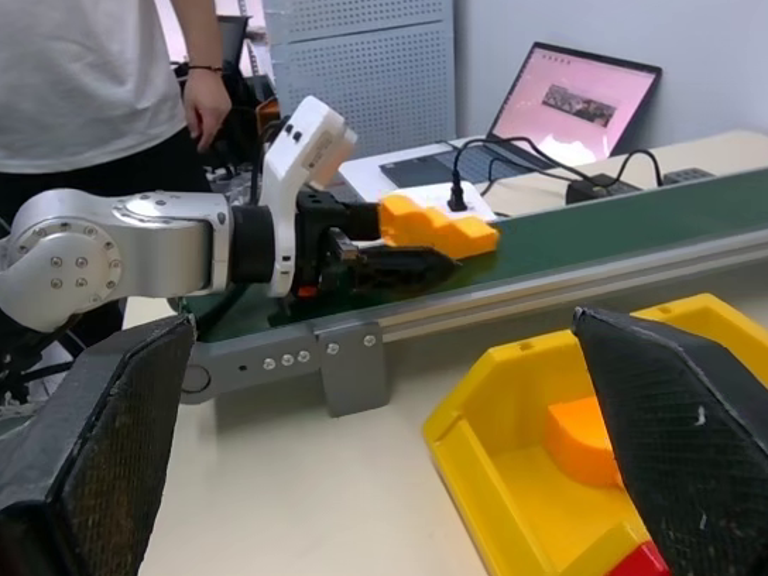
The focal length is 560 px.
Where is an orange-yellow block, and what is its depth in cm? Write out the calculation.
Location: (410, 223)
Edge pixels: (380, 216), (497, 242)
Size in pixels = sqrt((497 - 380)**2 + (242 - 216)**2) = 120 px
Actual size ~ 8.2 cm
Depth = focal length * actual size / size in pixels = 560 * 8.2 / 120 = 38.3 cm
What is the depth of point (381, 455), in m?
0.339
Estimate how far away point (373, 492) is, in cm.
31.8
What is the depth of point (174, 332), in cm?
9.3
